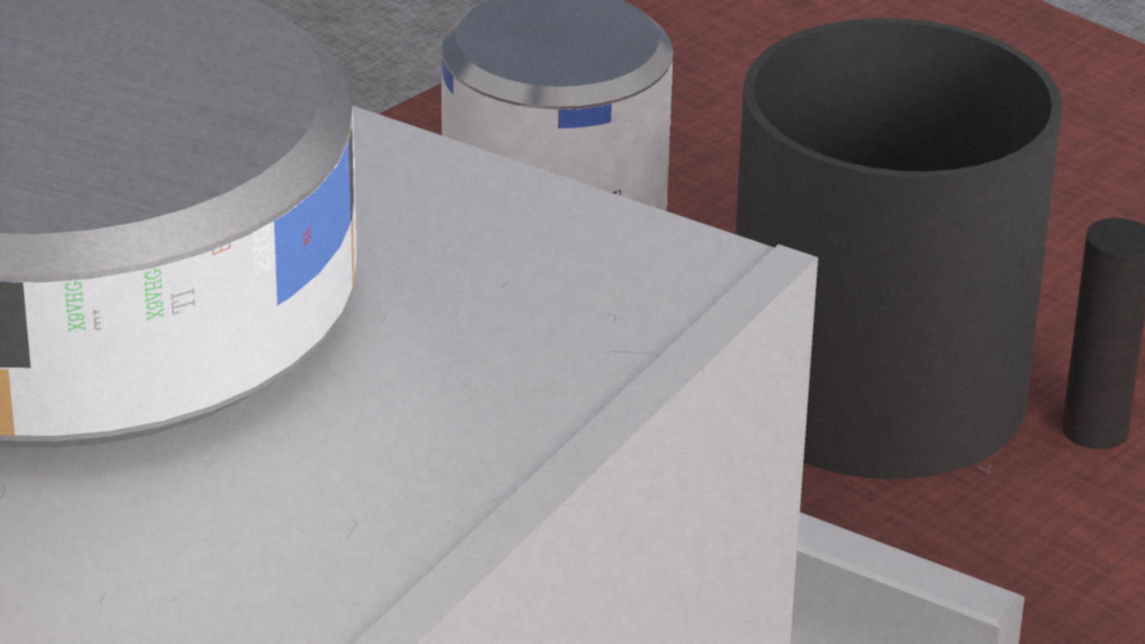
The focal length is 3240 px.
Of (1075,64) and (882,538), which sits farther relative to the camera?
(1075,64)

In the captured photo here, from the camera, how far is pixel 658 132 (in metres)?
0.92

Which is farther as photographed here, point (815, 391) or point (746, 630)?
point (815, 391)

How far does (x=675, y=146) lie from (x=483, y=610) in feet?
2.27

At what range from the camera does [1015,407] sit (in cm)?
96.7

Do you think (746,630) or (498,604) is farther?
(746,630)

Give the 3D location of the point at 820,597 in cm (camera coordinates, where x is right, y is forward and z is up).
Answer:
(5.3, 69.3, -5.9)

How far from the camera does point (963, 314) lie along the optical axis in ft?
3.04

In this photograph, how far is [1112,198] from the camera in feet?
3.57

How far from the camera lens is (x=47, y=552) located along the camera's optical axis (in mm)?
429

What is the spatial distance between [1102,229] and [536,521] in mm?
534

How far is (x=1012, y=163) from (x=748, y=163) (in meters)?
0.08

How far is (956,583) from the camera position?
2.231 feet

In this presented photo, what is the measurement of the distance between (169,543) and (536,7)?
1.714 feet

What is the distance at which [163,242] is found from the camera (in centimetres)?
43.3

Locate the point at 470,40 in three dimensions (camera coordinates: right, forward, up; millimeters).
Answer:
(-29, 921, 80)

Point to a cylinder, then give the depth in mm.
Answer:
(1106, 335), 947 mm

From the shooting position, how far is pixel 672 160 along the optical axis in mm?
1104
